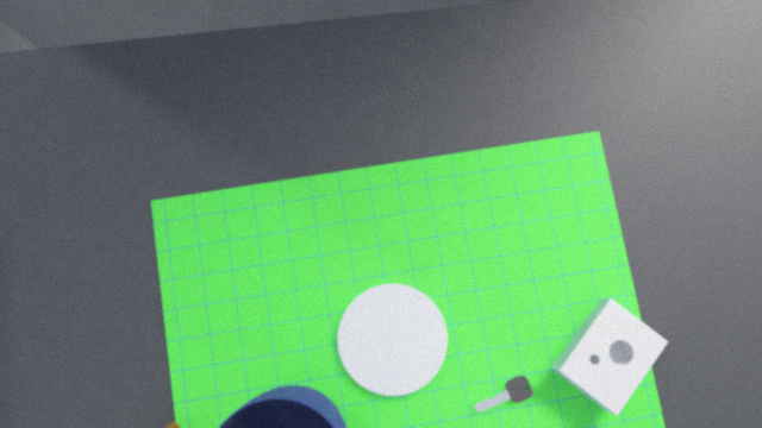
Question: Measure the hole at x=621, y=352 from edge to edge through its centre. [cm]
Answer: 2.2

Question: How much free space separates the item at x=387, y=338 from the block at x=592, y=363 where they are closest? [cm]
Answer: 9.4

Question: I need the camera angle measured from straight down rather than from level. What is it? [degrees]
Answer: 9

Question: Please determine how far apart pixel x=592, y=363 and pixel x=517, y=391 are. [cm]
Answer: 6.9

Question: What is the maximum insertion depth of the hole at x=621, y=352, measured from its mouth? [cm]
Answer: 1.5

